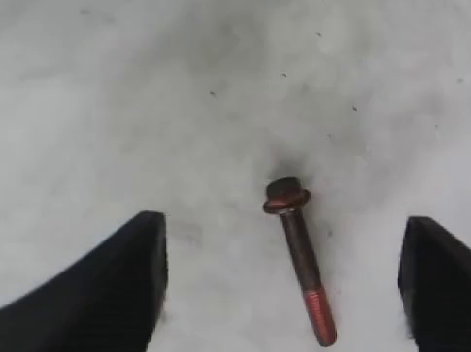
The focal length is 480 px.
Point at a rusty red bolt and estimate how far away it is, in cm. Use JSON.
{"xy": [286, 198], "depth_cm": 19.0}
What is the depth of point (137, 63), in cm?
19.5
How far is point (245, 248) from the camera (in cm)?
20.5
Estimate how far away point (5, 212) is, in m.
0.190
